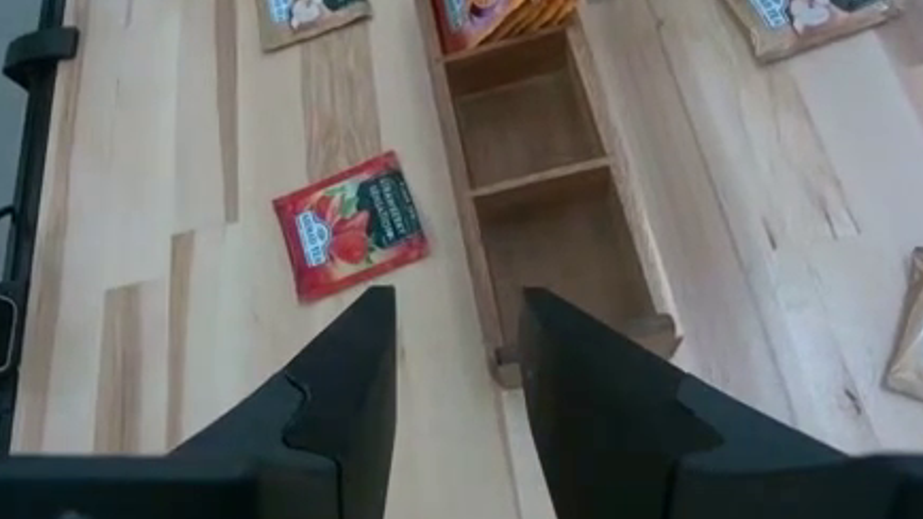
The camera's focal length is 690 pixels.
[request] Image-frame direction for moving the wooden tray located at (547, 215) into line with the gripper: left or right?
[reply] left
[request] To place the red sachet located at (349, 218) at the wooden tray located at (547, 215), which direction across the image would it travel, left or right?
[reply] right
